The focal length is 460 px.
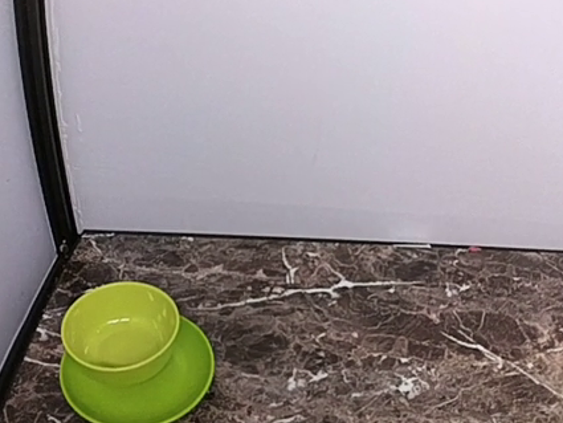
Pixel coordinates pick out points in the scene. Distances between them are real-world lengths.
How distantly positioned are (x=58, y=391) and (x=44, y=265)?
25.4 centimetres

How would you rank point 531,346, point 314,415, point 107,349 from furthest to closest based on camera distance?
point 531,346 > point 107,349 > point 314,415

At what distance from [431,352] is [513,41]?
401mm

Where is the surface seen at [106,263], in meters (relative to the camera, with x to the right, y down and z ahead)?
(-0.223, 0.063, 0.548)

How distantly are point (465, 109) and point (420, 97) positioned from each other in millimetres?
67

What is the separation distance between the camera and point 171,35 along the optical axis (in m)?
0.502

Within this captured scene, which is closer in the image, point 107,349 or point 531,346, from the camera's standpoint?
point 107,349

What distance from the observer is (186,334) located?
17.29 inches

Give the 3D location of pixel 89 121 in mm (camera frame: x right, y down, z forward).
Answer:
(-248, -120, 550)

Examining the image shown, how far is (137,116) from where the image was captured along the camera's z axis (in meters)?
0.551

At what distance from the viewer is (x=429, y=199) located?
2.059 feet

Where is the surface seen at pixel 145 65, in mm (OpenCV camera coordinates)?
(-164, -179, 519)

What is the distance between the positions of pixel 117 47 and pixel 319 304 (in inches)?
15.39

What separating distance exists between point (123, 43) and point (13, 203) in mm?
235

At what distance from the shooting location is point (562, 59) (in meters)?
0.520

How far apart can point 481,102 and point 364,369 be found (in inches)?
14.72

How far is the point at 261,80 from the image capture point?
53.6cm

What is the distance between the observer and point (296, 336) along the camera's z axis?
1.547 ft

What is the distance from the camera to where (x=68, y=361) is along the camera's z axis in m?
0.387

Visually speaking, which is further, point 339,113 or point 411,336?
point 339,113

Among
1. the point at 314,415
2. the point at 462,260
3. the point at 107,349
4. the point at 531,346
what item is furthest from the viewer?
the point at 462,260

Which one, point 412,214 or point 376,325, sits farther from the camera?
point 412,214

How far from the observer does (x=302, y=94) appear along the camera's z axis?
1.794ft
